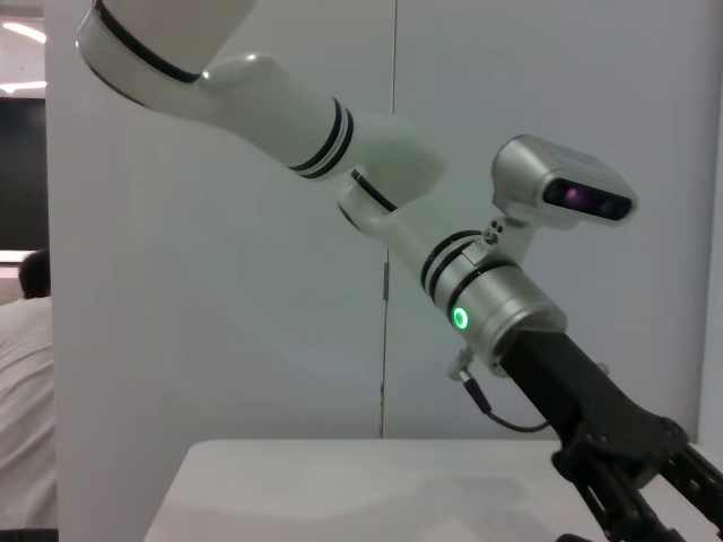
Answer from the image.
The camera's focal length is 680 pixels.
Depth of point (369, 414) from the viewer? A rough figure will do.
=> Around 75 centimeters
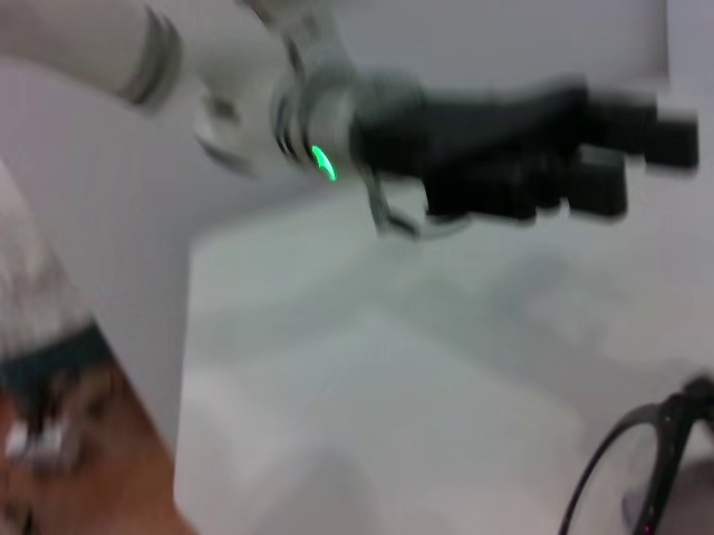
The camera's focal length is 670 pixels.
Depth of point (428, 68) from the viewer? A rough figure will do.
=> Around 71 centimeters
